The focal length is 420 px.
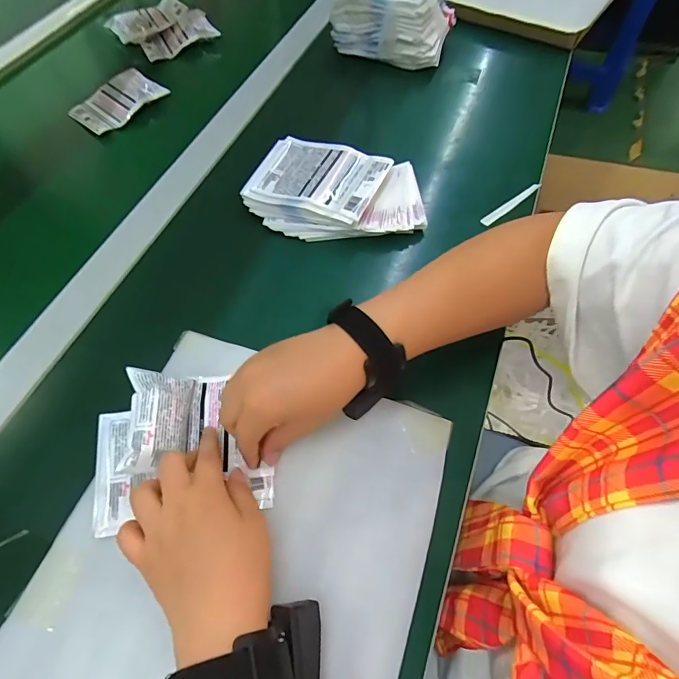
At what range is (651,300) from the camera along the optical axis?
0.272 metres

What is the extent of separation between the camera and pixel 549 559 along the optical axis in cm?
27.6

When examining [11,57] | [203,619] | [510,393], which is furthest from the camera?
[510,393]

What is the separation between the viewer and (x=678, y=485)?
210 millimetres

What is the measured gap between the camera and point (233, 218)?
54.6 centimetres

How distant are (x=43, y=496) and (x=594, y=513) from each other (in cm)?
68.2

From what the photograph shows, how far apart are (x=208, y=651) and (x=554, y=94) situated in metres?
0.883

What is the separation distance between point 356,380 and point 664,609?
20.0cm

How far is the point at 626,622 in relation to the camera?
8.03 inches

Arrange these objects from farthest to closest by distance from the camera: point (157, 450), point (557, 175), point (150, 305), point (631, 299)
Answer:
point (557, 175)
point (150, 305)
point (157, 450)
point (631, 299)

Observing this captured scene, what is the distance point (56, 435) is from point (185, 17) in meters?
0.732

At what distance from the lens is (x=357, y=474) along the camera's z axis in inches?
14.04

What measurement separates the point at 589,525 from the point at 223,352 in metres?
0.311

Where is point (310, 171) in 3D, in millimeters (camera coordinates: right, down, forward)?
(-36, -196, 500)

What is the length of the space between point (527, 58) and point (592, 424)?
69.7 centimetres

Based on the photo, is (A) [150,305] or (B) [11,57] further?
(B) [11,57]

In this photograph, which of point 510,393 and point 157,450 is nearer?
point 157,450

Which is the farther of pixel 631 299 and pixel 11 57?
pixel 11 57

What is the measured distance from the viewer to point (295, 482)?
0.345 m

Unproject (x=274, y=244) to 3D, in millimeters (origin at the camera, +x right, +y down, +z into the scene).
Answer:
(-89, -125, 563)

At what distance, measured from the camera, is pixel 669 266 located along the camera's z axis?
0.269 metres

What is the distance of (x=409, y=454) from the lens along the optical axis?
36.5 centimetres

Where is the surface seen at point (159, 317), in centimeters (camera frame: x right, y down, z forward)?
(-27.8, -3.2, 62.7)
